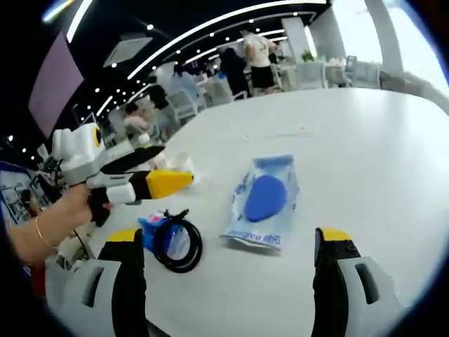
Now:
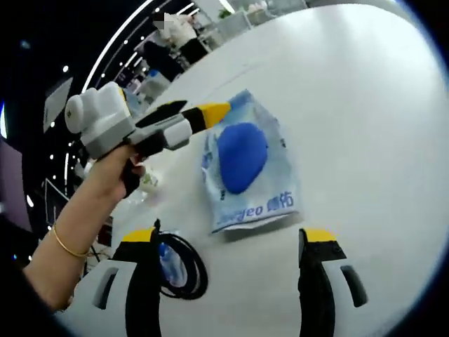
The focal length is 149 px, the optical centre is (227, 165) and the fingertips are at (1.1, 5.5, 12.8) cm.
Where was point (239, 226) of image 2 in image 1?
[242, 240]
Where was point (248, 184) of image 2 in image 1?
[260, 219]
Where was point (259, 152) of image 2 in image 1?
[278, 203]
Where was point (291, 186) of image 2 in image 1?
[284, 234]
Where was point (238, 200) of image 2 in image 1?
[248, 225]
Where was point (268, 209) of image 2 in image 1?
[263, 239]
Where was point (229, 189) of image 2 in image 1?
[245, 216]
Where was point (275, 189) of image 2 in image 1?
[274, 231]
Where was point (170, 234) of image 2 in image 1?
[188, 222]
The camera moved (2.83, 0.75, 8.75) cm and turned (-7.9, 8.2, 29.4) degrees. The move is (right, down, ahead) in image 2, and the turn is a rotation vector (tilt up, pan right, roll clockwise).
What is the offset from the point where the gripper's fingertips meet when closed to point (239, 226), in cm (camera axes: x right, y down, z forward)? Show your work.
Match in image 1: (242, 240)
Lens distortion: too large to triangulate
Depth ≈ 14.1 cm
Right of the camera ≈ 1.3 cm
Down from the camera ≈ 6.0 cm
From the fingertips = (right, down, depth) − fingertips = (1.3, 6.0, 14.1) − (1.1, 5.5, 12.8) = (0.2, 0.5, 1.3) cm
If I closed now, would that point be between the fingertips? maybe
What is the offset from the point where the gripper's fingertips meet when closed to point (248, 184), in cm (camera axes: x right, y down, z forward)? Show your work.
Match in image 1: (260, 219)
Lens distortion: small
Corrected for the turn = (260, 219) rotated by (7.9, -8.2, -29.4) degrees = (254, 180)
Parallax in x = 254 − 248 = 6 px, too small to triangulate
Depth ≈ 17.5 cm
Right of the camera = (x − centre x) × depth ÷ focal length = (248 − 227) × 17.5 ÷ 149 = 2.5 cm
Down from the camera = (y − centre y) × depth ÷ focal length = (184 − 165) × 17.5 ÷ 149 = 2.2 cm
From the fingertips = (right, down, depth) − fingertips = (2.5, 2.2, 17.5) − (1.1, 5.5, 12.8) = (1.4, -3.3, 4.7) cm
If I closed now, would that point be between the fingertips? no
